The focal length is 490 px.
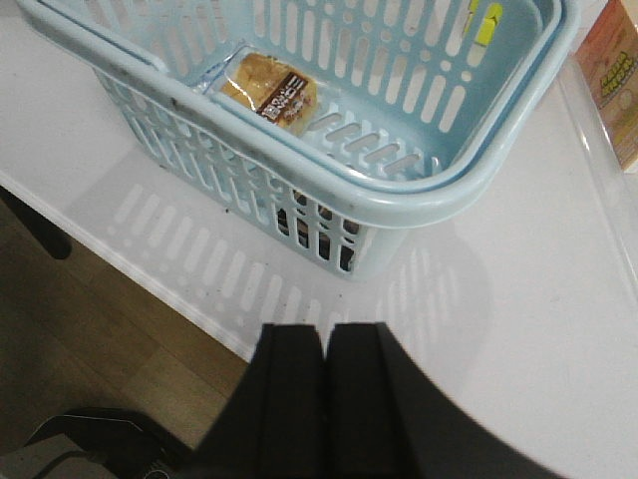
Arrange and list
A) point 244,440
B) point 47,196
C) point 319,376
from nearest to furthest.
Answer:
point 244,440 → point 319,376 → point 47,196

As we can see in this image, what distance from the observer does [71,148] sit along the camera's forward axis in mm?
461

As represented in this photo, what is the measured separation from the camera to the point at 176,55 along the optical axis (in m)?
0.450

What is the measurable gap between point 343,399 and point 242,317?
12.32 inches

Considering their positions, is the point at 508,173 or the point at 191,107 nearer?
the point at 191,107

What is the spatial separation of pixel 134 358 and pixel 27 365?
241mm

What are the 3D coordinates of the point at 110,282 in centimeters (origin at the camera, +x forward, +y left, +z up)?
(125.0, 52.0, -13.9)

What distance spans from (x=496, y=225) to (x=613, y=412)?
169mm

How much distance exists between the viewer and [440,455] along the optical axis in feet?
0.230

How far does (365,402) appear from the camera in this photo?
0.088 meters

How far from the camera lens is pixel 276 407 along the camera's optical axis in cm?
8.6

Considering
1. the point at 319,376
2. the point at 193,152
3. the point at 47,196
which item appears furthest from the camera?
the point at 47,196

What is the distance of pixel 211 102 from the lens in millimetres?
252

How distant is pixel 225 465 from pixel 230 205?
0.354 metres

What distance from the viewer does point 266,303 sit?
39.8cm

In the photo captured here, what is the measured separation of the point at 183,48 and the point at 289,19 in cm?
10.2

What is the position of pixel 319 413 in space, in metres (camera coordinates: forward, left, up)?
(0.085, -0.001, -0.032)

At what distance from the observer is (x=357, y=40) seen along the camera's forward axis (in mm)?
435

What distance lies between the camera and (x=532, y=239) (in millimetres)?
435

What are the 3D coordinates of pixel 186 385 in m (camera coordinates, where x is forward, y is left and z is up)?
(1.143, 0.299, -0.365)

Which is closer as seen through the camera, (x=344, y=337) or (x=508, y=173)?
(x=344, y=337)

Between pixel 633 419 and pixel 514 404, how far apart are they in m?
0.088

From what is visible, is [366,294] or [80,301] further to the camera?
[80,301]
